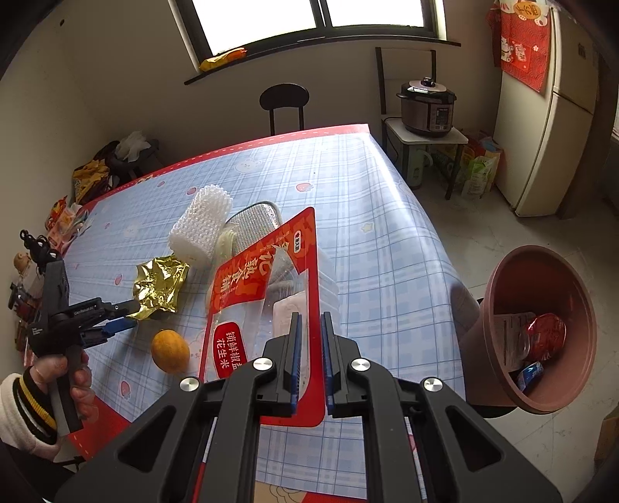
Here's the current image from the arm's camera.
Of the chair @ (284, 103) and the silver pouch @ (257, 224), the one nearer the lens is the silver pouch.
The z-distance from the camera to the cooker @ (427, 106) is 799 mm.
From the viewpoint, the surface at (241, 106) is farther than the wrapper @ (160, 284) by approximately 795 mm.
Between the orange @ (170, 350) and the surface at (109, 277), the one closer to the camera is the orange @ (170, 350).
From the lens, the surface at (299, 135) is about 512 mm away.
